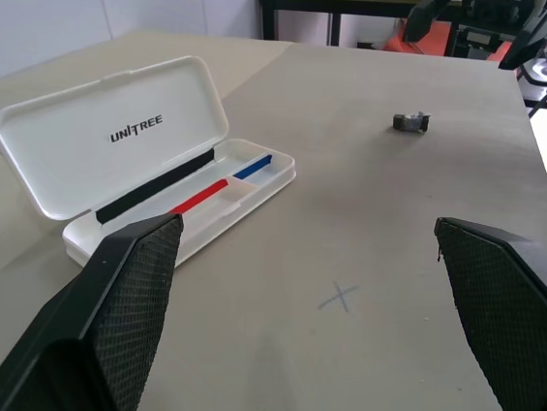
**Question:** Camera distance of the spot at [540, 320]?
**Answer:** Its depth is about 62 millimeters.

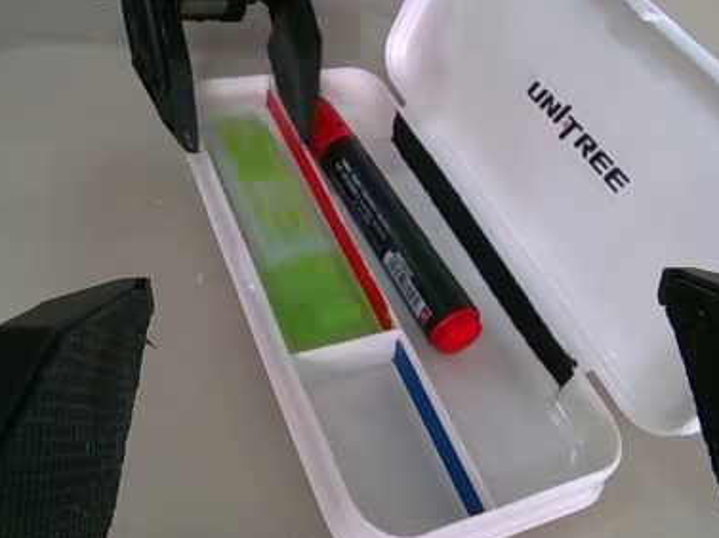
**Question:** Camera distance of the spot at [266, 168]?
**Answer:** Its depth is about 275 millimeters.

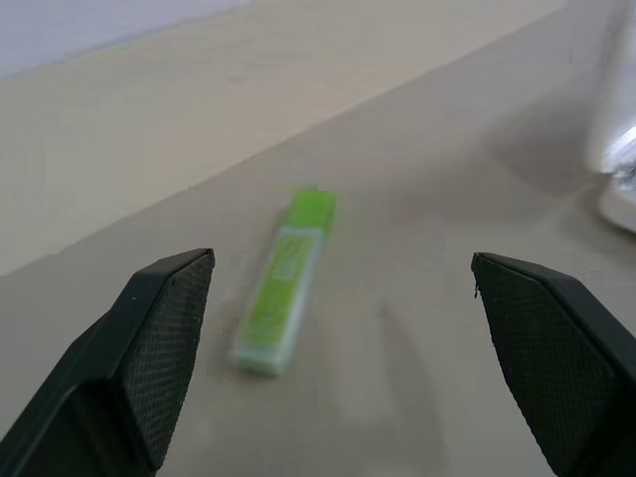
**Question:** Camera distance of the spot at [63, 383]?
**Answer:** Its depth is about 55 millimeters.

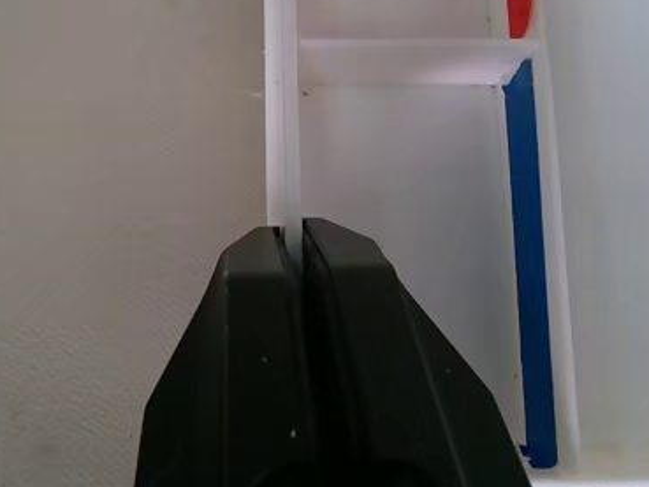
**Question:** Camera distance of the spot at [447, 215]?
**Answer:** Its depth is about 120 millimeters.

